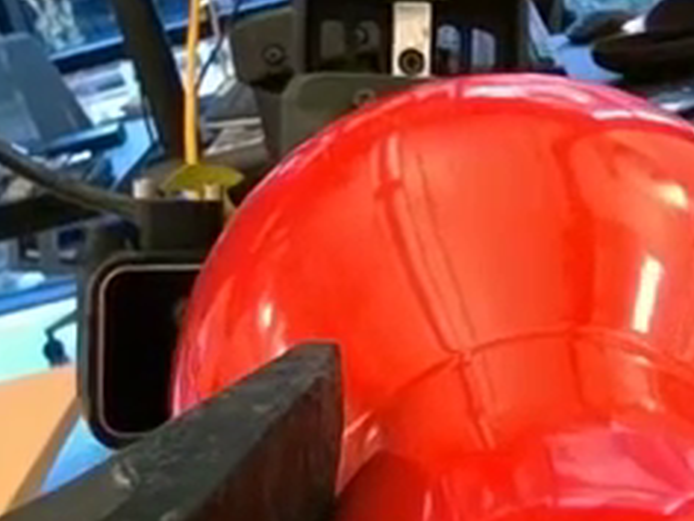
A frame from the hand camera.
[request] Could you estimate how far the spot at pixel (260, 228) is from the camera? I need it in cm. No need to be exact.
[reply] Approximately 14 cm.
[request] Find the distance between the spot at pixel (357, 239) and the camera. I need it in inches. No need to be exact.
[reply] Close to 5 in.
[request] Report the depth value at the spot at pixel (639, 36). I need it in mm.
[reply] It's roughly 1179 mm from the lens.
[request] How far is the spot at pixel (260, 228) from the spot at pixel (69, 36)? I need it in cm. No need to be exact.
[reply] Roughly 335 cm.
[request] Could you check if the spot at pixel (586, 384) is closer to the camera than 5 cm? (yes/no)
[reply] No.
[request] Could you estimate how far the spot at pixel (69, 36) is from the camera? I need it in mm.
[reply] Somewhere near 3282 mm.
